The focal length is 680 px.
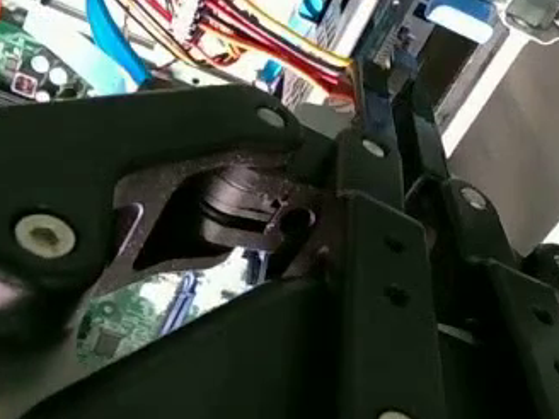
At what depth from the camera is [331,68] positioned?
0.17 metres

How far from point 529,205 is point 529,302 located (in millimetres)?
165

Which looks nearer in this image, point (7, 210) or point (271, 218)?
point (7, 210)

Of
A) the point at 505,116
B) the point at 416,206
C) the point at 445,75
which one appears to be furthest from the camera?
the point at 505,116

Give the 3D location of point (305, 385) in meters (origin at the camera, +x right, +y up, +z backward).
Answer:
(0.003, -0.020, -0.078)

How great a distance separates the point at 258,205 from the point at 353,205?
21 millimetres

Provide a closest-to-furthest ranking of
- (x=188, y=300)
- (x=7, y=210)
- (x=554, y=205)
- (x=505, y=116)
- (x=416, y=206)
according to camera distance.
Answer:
(x=7, y=210), (x=416, y=206), (x=554, y=205), (x=505, y=116), (x=188, y=300)

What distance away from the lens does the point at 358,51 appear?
182 millimetres

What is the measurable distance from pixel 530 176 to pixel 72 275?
0.22 metres

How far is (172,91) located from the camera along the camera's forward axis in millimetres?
105

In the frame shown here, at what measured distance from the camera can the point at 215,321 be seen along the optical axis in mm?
82

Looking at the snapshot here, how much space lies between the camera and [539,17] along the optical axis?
0.17 meters

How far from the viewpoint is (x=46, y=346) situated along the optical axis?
0.07 meters

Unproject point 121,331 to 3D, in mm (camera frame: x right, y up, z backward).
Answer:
(-98, -76, -438)

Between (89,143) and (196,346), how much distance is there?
2.9cm

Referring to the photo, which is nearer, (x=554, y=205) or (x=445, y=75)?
(x=445, y=75)

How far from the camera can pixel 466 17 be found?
0.525ft

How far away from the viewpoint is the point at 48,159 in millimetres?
81

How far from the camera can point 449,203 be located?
122 mm

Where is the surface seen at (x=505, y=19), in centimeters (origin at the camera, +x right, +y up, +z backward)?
(5.9, 4.9, -16.8)

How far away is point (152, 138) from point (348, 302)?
0.115 feet

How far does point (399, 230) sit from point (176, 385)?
40mm

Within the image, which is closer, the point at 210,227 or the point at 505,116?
the point at 210,227
